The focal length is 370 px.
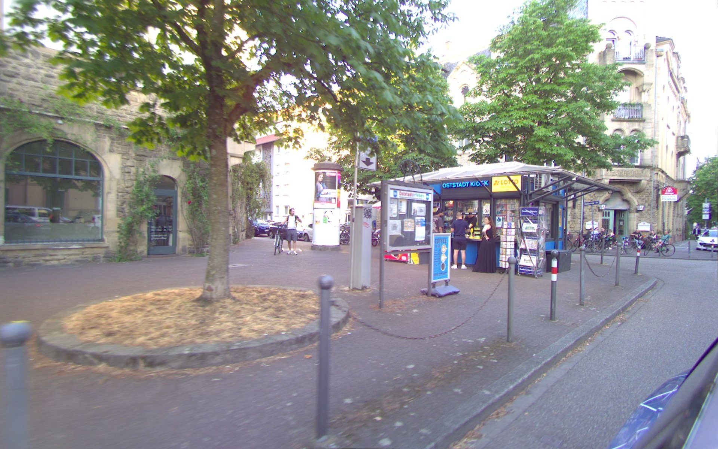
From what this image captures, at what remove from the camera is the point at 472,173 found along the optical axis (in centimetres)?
1025

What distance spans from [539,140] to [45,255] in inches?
647

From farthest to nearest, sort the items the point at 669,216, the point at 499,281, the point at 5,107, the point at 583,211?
the point at 669,216 → the point at 583,211 → the point at 5,107 → the point at 499,281

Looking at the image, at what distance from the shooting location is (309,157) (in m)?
23.1

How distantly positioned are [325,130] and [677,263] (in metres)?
16.8

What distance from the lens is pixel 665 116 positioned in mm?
25322

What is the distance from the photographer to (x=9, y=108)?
9.63 m

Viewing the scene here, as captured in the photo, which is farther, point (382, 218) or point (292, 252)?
point (292, 252)

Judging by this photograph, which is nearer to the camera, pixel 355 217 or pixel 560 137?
pixel 355 217

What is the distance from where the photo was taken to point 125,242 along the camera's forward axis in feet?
37.8

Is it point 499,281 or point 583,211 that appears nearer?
point 499,281

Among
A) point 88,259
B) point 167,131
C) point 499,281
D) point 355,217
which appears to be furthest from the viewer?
point 88,259

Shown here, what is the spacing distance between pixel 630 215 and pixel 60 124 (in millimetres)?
31020

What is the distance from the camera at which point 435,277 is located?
718 centimetres

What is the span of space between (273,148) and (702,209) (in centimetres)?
6079

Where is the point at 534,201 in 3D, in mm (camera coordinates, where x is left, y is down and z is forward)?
(-5287, -522, 10893)

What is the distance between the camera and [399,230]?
21.0ft

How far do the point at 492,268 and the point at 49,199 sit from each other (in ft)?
53.0

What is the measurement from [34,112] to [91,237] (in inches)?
142

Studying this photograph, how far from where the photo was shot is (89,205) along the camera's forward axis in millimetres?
15137

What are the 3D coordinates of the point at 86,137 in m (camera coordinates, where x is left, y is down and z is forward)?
(7.78, -2.31, 10.81)

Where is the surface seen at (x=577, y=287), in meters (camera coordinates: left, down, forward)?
(-4.94, 1.44, 8.22)

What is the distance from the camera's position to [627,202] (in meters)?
25.3
